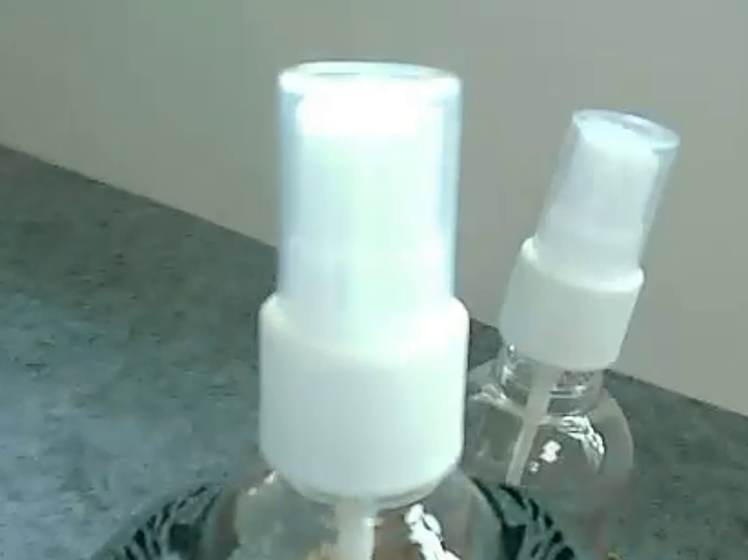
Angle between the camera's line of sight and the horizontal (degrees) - 26 degrees
